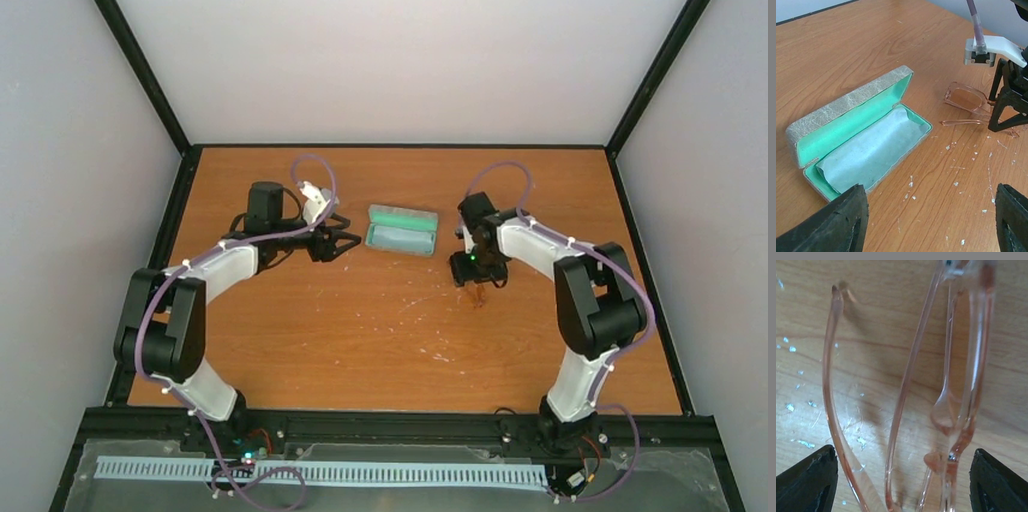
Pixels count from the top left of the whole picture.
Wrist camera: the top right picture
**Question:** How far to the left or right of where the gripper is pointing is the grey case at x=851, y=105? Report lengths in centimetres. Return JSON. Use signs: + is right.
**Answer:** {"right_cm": -7.8}

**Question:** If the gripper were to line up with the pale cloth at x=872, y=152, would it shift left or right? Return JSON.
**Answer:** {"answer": "left"}

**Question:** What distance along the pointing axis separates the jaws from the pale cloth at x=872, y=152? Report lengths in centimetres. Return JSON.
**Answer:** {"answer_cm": 15.2}

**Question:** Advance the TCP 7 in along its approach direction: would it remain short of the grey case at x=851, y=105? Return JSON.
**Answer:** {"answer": false}

